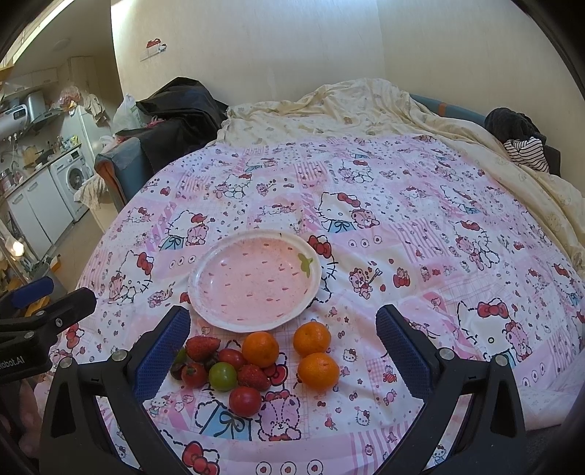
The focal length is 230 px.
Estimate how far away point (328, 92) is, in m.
1.179
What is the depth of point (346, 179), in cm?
52.8
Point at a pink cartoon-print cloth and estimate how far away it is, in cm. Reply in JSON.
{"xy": [403, 223], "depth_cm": 37.1}
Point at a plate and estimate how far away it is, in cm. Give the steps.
Pixel: (256, 279)
Opposite edges: (190, 300), (319, 262)
Apparent size = sqrt((319 - 190)^2 + (300 - 262)^2) = 134 px
Physical size ≈ 19.5 cm
Distance = focal length * physical size / apparent size = 230 * 19.5 / 134 = 33.5 cm
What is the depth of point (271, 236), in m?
0.393
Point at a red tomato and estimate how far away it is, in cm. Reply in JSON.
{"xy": [244, 399], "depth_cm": 17.3}
